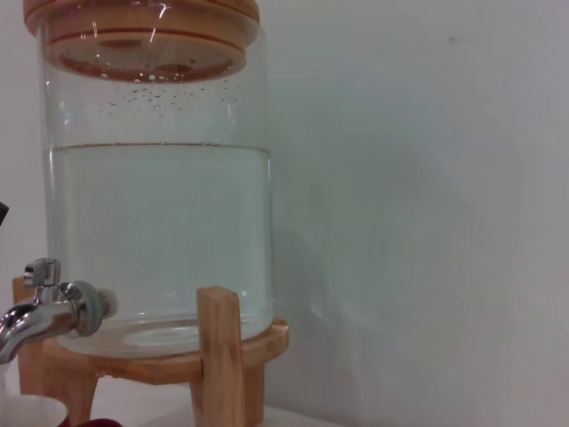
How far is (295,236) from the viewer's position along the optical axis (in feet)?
1.593

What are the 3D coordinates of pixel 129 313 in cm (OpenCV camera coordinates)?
(-9.6, 5.9, 32.3)

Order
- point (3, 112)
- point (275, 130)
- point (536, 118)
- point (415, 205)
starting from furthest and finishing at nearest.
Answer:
point (3, 112)
point (275, 130)
point (415, 205)
point (536, 118)

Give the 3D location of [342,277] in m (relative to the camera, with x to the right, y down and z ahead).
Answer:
(0.045, 0.053, 0.463)

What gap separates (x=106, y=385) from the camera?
574 mm

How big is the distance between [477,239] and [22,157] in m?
0.583

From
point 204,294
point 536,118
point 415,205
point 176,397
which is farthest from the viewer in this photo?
point 176,397

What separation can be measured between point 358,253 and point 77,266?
0.225m

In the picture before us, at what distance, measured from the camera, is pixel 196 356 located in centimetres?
31.1

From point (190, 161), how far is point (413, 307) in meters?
0.219

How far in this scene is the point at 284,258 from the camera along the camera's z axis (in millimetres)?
495

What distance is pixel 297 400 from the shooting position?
1.644 ft

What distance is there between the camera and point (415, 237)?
42.3cm

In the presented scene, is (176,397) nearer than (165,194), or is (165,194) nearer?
(165,194)

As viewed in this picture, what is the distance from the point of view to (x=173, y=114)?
31.6cm

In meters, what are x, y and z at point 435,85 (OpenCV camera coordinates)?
(0.108, -0.097, 0.404)

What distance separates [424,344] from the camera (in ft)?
1.405

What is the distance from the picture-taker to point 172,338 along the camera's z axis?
1.057ft

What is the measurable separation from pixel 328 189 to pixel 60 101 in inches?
8.87

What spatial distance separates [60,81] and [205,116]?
3.35 inches

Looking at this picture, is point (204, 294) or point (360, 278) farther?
point (360, 278)

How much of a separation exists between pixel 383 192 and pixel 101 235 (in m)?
0.221

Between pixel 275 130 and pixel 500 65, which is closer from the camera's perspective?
pixel 500 65
